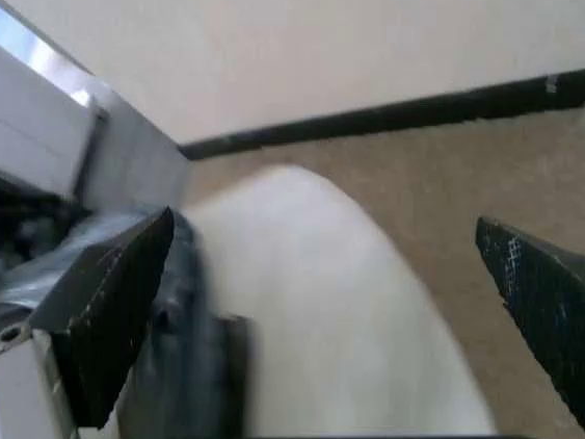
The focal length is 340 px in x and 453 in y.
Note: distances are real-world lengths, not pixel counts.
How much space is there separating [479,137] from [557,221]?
0.136 m

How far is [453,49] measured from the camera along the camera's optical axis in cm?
44.2

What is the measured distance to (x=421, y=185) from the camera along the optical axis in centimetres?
55.0

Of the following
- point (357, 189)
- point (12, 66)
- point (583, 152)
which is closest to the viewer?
point (583, 152)

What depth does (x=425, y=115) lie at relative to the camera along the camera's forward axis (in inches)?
21.81

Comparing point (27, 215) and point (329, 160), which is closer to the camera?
point (329, 160)

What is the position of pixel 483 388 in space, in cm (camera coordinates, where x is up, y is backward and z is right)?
(-16.0, -43.1, 24.2)

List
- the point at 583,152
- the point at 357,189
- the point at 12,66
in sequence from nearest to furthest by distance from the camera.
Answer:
the point at 583,152, the point at 357,189, the point at 12,66

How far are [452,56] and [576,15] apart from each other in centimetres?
12.8

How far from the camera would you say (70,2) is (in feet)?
1.745

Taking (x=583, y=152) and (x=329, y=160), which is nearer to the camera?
(x=583, y=152)

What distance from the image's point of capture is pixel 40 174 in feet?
3.590

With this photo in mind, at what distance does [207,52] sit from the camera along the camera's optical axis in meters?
0.556

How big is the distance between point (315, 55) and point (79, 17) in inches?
16.13

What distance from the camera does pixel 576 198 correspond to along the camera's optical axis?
1.420ft

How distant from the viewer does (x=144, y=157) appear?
3.439 ft

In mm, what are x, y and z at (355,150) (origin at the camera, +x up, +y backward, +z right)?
(98, -638, 119)

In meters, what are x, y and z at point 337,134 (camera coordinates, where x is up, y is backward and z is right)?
(0.124, -0.657, 0.086)

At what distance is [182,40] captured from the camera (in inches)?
21.42

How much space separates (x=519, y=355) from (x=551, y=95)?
26.3 cm

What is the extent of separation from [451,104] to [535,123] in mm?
113

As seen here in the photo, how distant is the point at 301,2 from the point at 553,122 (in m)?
0.368

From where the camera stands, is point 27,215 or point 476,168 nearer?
point 476,168
